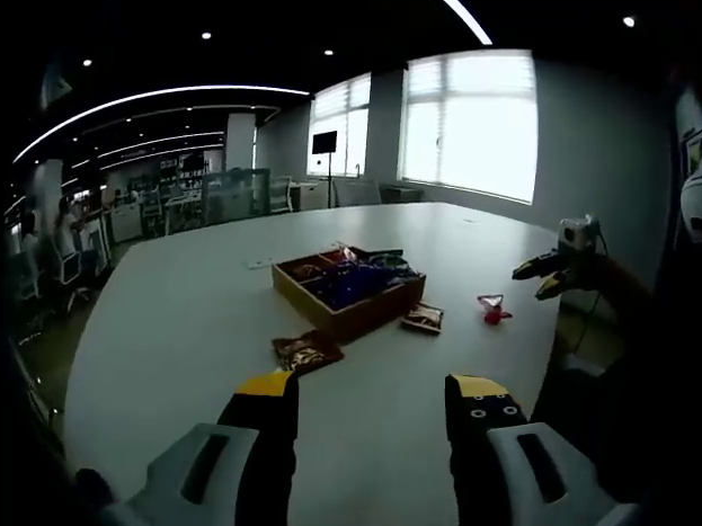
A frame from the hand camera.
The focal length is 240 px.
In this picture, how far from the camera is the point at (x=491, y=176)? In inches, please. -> about 79.4 inches
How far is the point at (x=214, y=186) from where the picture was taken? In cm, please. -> about 117.0 centimeters
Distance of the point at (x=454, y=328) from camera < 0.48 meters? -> yes
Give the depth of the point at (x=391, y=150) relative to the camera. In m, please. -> about 2.859 meters
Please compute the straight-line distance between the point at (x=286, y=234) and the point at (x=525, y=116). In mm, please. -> about 2460 millimeters
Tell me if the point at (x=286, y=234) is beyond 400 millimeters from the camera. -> yes
